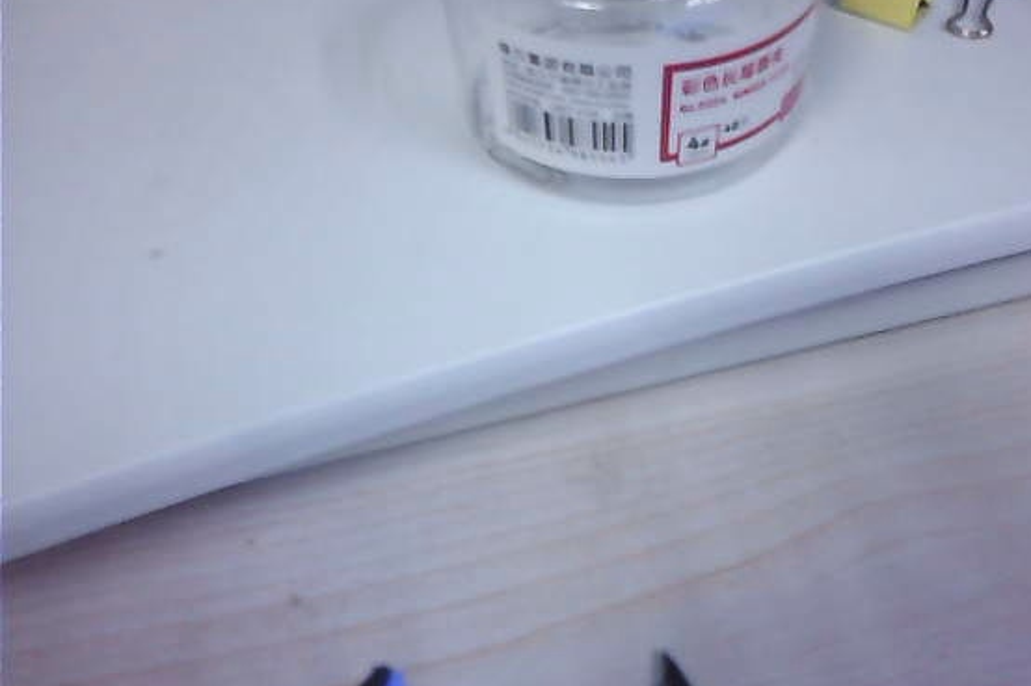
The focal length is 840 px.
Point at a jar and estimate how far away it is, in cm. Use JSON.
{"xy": [629, 34], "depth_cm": 18.8}
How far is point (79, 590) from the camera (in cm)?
21.5
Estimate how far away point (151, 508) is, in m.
0.18
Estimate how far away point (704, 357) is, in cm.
24.0
